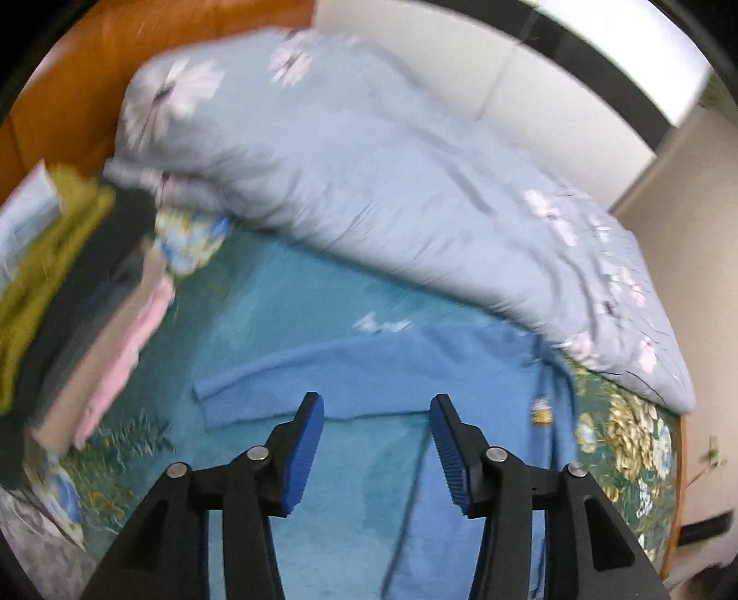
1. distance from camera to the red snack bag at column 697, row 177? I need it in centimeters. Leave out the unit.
Not in the image.
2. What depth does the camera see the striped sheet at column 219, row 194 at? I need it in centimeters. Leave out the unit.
Not visible.
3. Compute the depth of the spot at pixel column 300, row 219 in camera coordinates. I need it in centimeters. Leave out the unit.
44.0
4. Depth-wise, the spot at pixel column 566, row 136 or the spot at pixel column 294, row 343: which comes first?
spot at pixel column 294, row 343
